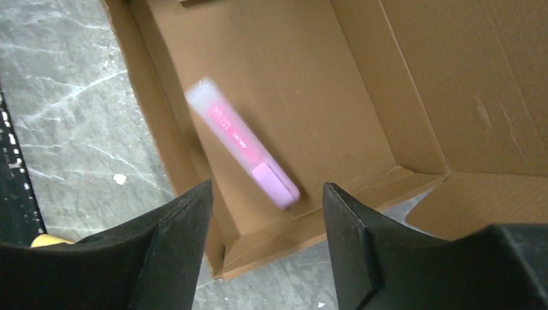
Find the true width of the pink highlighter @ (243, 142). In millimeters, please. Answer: 26 millimeters.
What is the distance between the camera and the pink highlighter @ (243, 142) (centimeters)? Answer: 24.2 centimeters.
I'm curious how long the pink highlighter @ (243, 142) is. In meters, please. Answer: 0.136 meters.
